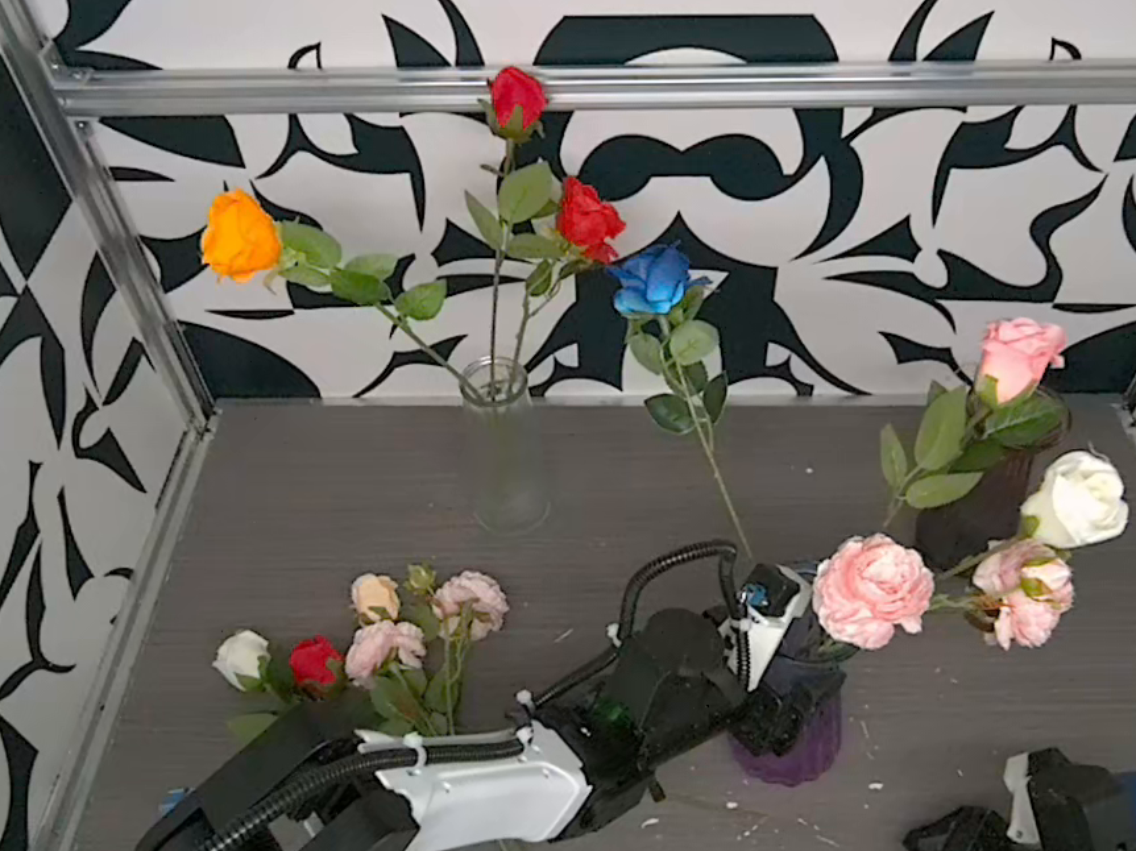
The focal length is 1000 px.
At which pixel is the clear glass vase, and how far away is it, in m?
(510, 473), 1.112 m
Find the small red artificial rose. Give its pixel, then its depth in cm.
(518, 99), 90.5 cm
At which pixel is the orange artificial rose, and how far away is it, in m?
(247, 239), 0.774 m
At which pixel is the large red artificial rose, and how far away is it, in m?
(589, 227), 0.938 m
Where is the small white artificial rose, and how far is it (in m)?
(244, 658), 0.967 m
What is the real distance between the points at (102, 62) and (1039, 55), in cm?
89.3
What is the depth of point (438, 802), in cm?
52.9
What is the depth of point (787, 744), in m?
0.78
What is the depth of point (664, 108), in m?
1.00
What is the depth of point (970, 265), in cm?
114.8
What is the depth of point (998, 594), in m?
0.65
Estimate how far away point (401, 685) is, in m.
0.96
